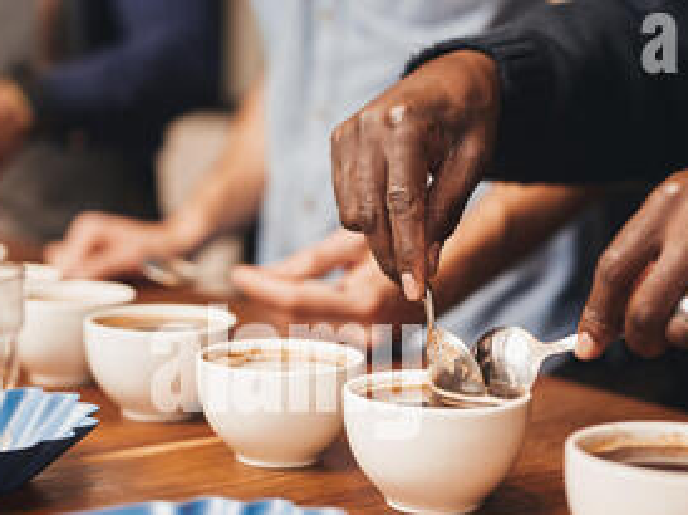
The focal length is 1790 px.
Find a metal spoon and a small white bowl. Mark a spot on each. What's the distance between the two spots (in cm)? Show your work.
Metal spoon: pixel (450, 363), depth ≈ 90.7 cm
Small white bowl: pixel (674, 506), depth ≈ 73.1 cm
Difference in the image plane ≈ 9.7 cm
Depth difference = 90.7 - 73.1 = 17.6 cm
Distance = sqrt(difference in the image plane^2 + depth difference^2) = sqrt(9.7^2 + 17.6^2) = 20.1 cm
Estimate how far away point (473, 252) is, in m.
1.346
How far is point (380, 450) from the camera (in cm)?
83.7
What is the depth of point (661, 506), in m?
0.733
